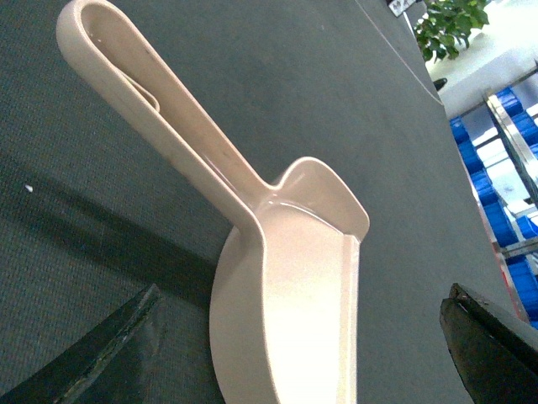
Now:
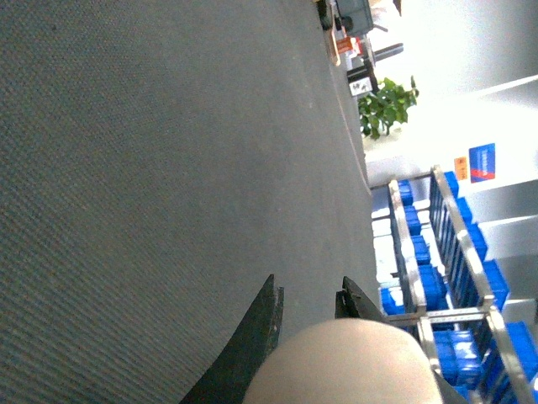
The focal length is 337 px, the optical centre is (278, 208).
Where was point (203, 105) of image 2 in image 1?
[191, 31]
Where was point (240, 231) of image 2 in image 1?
[247, 110]
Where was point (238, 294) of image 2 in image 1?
[252, 146]
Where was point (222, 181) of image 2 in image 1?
[221, 77]
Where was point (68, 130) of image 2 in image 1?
hidden
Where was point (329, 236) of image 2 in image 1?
[369, 130]
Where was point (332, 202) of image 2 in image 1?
[371, 105]
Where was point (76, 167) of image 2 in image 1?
hidden
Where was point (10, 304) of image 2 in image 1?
[89, 117]
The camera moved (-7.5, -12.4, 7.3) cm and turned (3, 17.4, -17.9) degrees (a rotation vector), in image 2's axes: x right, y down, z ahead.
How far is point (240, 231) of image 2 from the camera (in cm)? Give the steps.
In image 1: (247, 110)
Lens distortion: small
With the camera's turn undone = (247, 110) rotated by (-3, -17.4, 17.9) degrees = (172, 102)
Parallax in y = 102 − 231 = -129 px
Pixels from centre = 102 − 208 = -106 px
Depth = (focal length × move down − pixels from centre × move ahead) ÷ parallax = (337 × (-12.4) − (-106) × 7.3) ÷ (-129) = (-4178.8 − (-773.8)) ÷ (-129) = -3405 ÷ (-129) = 26.4 cm
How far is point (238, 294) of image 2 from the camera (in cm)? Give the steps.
In image 1: (252, 146)
Lens distortion: small
With the camera's turn undone = (252, 146) rotated by (-3, -17.4, 17.9) degrees = (165, 139)
Parallax in y = 139 − 294 = -155 px
Pixels from centre = 139 − 208 = -69 px
Depth = (focal length × move down − pixels from centre × move ahead) ÷ parallax = (337 × (-12.4) − (-69) × 7.3) ÷ (-155) = (-4178.8 − (-503.7)) ÷ (-155) = -3675.1 ÷ (-155) = 23.7 cm
